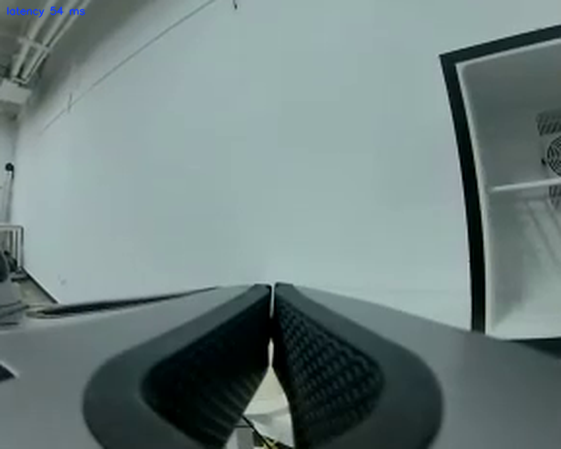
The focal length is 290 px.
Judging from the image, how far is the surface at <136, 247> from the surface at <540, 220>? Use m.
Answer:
It comes to 1.81 meters.
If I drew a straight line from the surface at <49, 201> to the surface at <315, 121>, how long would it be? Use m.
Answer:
roughly 3.35 meters
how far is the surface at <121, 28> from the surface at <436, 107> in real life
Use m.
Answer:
Around 2.50 meters.
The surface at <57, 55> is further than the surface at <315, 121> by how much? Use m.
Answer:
2.12 meters more distance.
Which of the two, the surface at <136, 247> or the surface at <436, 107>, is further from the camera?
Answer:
It's the surface at <136, 247>.
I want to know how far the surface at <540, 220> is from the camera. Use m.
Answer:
Close to 0.48 meters.
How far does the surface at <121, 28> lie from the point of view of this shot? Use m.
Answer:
1.90 meters.
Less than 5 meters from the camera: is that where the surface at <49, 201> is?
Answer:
Yes
